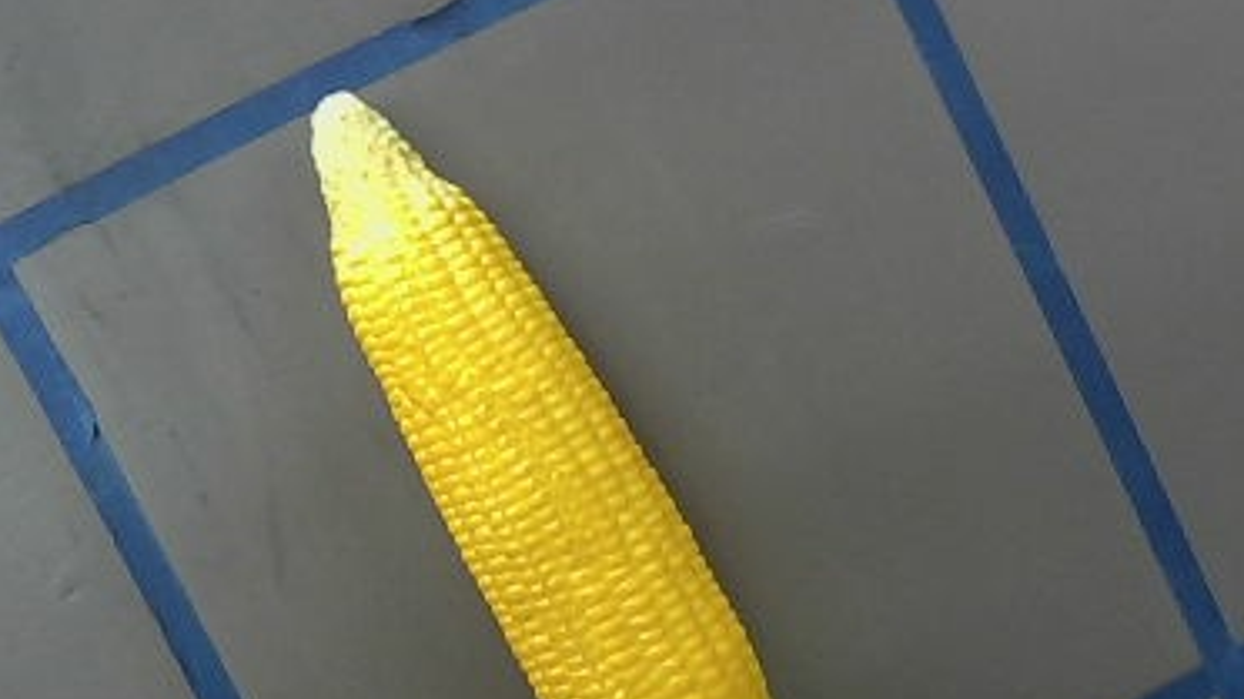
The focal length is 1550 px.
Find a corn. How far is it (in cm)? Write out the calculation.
Position in the image: (620, 627)
Opposite edges: (430, 489), (605, 391)
Apparent span = √((605 - 430)² + (489 - 391)²) = 201 px
Actual span ≈ 4.7 cm
Depth = focal length × actual span / apparent span = 1550 × 4.7 / 201 = 36.2 cm
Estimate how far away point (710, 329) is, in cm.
39.5
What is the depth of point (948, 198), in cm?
39.7
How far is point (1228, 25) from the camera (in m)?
0.400
